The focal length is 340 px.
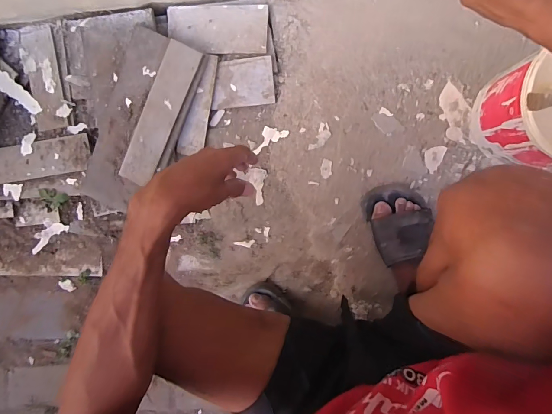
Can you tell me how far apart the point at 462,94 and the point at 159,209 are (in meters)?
0.56

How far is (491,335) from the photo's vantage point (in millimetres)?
278

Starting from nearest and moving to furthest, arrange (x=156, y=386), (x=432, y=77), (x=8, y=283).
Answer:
1. (x=432, y=77)
2. (x=156, y=386)
3. (x=8, y=283)

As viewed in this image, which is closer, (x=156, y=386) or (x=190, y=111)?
(x=190, y=111)

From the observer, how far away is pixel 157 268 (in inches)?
12.97

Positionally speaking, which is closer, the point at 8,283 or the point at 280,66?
the point at 280,66

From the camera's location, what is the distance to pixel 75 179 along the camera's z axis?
2.430 ft

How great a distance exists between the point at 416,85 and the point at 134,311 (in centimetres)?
57.7

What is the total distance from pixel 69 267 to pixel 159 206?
2.088ft

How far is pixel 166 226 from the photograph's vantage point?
0.32 meters

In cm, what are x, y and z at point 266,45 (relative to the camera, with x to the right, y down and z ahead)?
(-1.9, -30.3, 64.3)

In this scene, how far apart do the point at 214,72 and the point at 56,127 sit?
35.9 centimetres

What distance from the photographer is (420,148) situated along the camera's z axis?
622 mm

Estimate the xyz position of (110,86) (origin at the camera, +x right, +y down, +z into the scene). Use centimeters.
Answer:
(-33.1, -24.1, 68.5)

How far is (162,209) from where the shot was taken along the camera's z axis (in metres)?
0.32

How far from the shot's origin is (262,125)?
2.236 ft

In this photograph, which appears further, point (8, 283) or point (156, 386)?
point (8, 283)

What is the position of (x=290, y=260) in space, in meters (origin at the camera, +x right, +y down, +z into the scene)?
(0.029, 0.110, 0.700)

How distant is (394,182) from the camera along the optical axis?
0.64 metres

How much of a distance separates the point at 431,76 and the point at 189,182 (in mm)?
500

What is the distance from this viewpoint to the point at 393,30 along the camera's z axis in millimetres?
621

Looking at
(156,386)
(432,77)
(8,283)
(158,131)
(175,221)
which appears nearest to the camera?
(175,221)
